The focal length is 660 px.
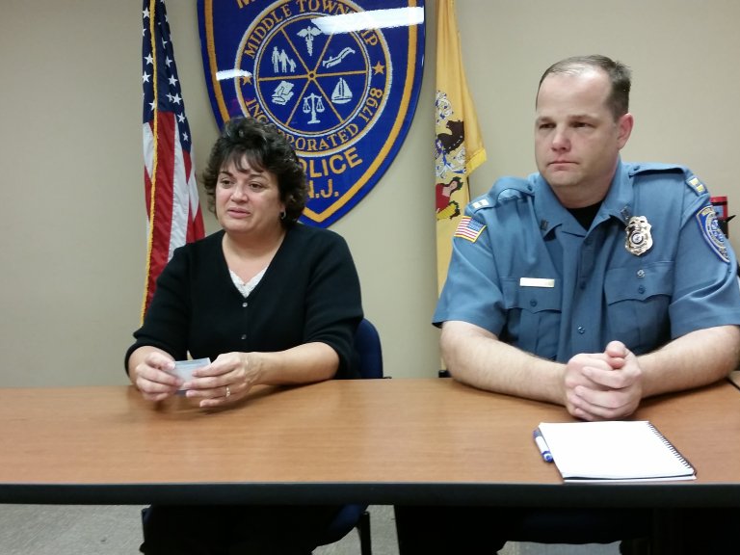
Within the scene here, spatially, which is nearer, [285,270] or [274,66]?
[285,270]

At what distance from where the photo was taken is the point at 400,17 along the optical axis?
117 inches

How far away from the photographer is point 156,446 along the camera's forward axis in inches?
43.4

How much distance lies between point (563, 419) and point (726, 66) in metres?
2.38

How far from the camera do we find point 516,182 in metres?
1.67

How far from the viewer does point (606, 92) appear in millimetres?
1501

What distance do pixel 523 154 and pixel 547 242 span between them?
1577mm

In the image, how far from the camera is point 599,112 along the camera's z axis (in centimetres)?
150

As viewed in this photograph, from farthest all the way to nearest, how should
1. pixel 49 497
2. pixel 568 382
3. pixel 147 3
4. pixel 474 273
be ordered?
pixel 147 3 > pixel 474 273 > pixel 568 382 > pixel 49 497

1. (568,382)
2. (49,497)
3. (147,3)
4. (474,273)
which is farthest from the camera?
(147,3)

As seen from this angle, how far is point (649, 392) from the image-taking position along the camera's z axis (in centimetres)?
122

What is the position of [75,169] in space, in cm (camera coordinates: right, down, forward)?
(-150, -55, 327)

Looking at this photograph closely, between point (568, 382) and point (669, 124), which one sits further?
point (669, 124)

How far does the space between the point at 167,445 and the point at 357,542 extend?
55.9 inches

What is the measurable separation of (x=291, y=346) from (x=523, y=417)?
705mm

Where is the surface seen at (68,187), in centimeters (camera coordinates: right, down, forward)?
(-154, -46, 328)

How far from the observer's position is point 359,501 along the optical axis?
92 cm

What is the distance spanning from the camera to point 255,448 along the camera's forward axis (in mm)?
1069

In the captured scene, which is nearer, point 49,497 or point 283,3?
point 49,497

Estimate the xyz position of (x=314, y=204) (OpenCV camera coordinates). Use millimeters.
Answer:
(-268, -351, 3151)

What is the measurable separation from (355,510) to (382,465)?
56 cm

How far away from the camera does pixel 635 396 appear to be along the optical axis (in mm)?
1145

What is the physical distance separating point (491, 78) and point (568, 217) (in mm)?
1639
